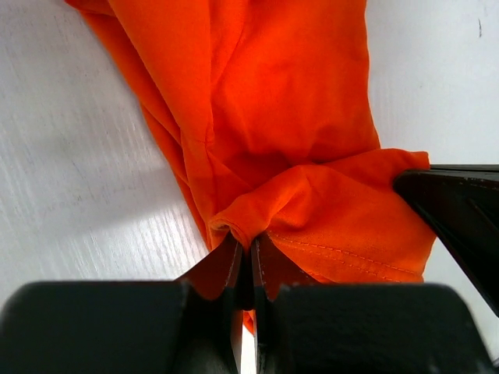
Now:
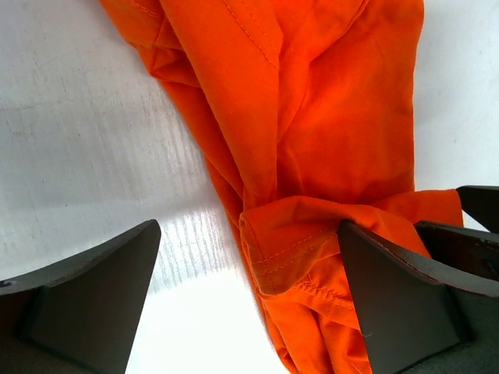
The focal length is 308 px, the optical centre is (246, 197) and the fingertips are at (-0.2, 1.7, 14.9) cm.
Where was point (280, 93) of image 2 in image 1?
[213, 28]
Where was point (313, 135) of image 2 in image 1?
[254, 76]
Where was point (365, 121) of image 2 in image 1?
[313, 62]
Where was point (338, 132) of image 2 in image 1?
[283, 73]
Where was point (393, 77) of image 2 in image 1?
[342, 14]
